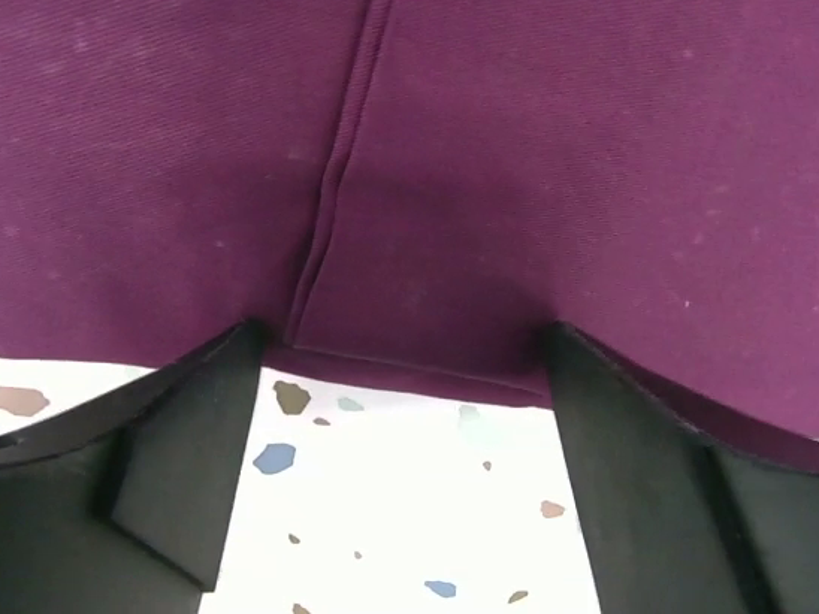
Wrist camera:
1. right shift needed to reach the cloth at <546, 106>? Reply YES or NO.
YES
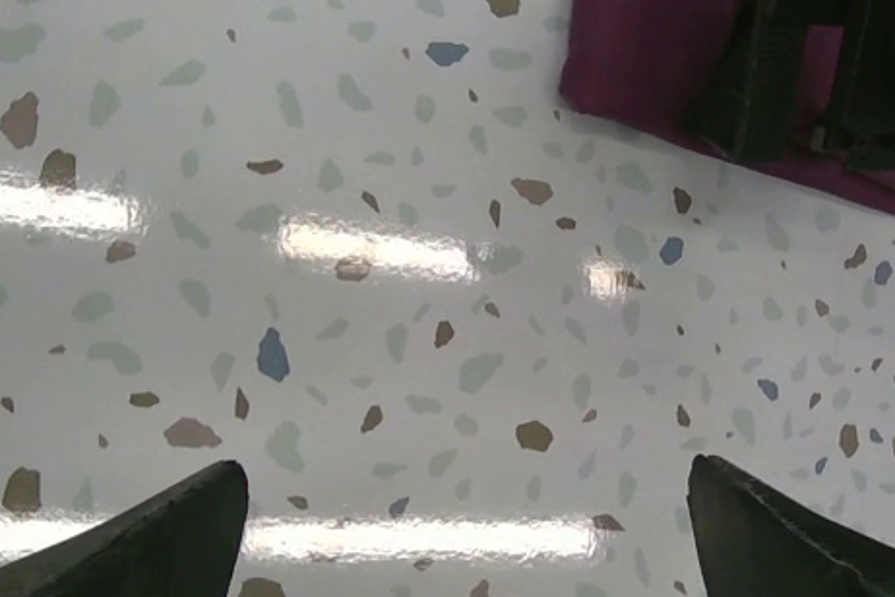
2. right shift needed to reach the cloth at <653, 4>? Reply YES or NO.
YES
